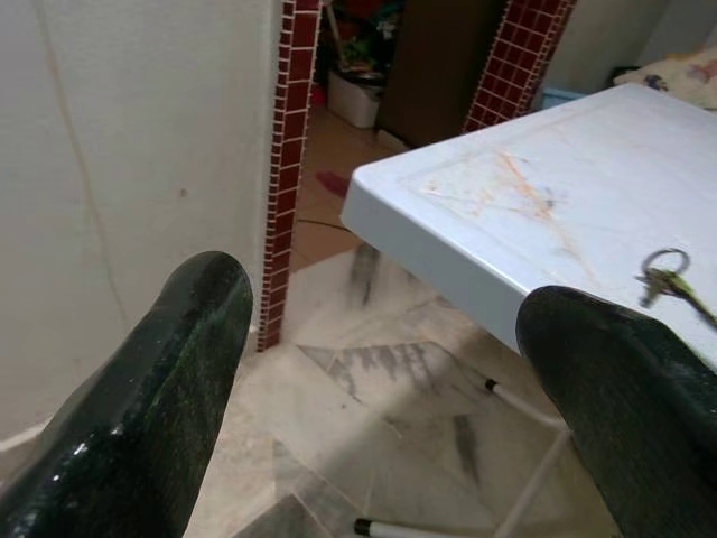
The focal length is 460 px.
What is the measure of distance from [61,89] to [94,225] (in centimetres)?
19.2

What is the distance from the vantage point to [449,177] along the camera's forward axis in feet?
1.247

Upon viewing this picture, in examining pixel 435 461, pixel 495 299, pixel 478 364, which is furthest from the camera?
pixel 478 364

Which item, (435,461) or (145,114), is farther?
(435,461)

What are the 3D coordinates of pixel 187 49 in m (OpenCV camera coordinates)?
(-0.232, -0.284, 0.595)

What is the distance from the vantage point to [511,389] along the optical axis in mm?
1120

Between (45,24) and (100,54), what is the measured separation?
0.057m

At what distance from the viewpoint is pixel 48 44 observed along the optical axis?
0.494 meters

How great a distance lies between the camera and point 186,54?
0.598 metres

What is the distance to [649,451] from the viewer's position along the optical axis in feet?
0.213

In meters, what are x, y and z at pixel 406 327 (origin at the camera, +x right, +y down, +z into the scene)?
(0.112, 0.165, 1.208)

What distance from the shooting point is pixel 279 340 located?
1.076 m

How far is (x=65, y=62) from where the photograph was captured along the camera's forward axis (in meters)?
0.513

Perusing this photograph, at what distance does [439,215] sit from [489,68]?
1.223 metres

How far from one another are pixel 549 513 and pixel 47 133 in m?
1.039

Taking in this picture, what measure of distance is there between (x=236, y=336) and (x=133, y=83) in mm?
603

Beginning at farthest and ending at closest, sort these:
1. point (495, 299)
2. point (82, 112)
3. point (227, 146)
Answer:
point (227, 146) → point (82, 112) → point (495, 299)

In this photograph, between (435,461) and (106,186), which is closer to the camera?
(106,186)

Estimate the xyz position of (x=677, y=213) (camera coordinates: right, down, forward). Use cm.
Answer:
(29.6, -4.9, 42.7)

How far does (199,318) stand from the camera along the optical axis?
7.2cm

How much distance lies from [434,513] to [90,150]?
2.738 feet

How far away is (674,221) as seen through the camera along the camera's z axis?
41.1cm

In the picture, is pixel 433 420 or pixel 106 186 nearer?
pixel 106 186
